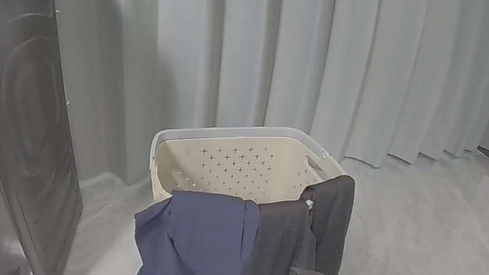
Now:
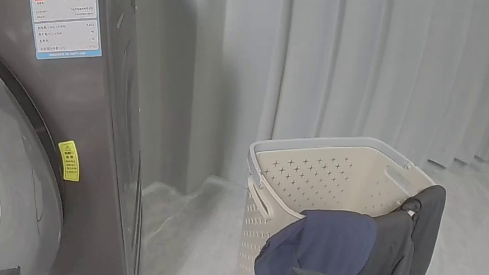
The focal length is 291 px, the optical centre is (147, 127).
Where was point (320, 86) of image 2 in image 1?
[253, 79]
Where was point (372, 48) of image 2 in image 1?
[310, 41]
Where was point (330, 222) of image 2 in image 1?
[195, 203]
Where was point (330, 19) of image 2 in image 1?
[259, 13]
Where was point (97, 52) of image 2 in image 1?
out of view
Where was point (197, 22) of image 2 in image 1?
[123, 21]
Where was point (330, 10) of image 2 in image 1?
[259, 5]
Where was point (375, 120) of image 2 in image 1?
[324, 114]
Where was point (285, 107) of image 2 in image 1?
[223, 101]
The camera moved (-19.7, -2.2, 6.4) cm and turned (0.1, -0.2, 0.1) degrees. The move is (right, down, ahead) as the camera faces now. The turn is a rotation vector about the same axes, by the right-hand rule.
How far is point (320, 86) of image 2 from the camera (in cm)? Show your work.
Match in image 1: (253, 79)
Lens distortion: too large to triangulate
Depth: about 82.0 cm
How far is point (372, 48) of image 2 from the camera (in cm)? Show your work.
Match in image 1: (310, 41)
Lens distortion: too large to triangulate
Depth: about 77.7 cm
